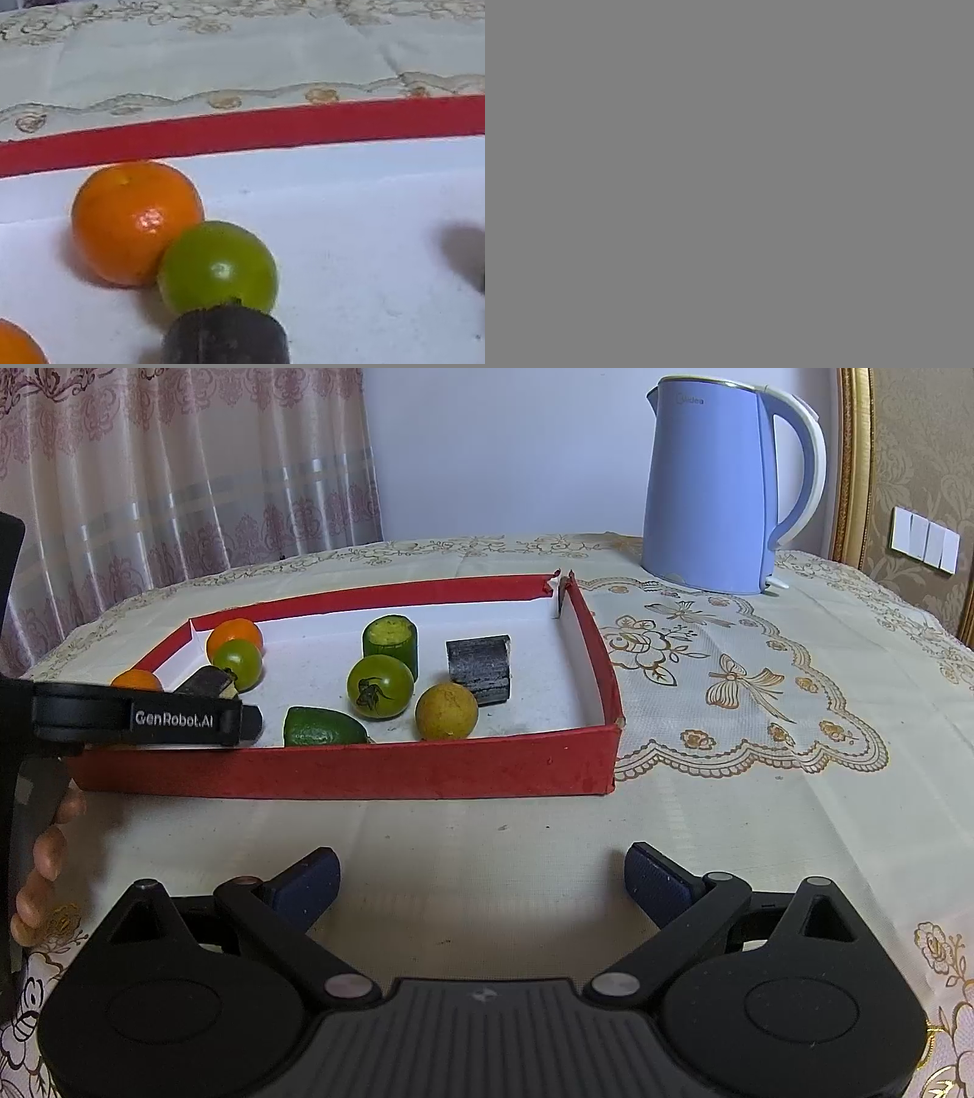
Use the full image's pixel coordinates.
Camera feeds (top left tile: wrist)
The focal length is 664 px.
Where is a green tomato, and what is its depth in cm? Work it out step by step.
Location: (219, 267)
Edges: (157, 267), (277, 266)
Size in the image = √((277 - 157)² + (267 - 266)²) = 120 px
True size ≈ 3.4 cm
Distance = focal length · true size / size in the image = 664 · 3.4 / 120 = 18.8 cm
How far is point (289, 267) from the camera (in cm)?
22.5
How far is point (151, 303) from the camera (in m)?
0.212
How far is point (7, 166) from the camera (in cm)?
24.3
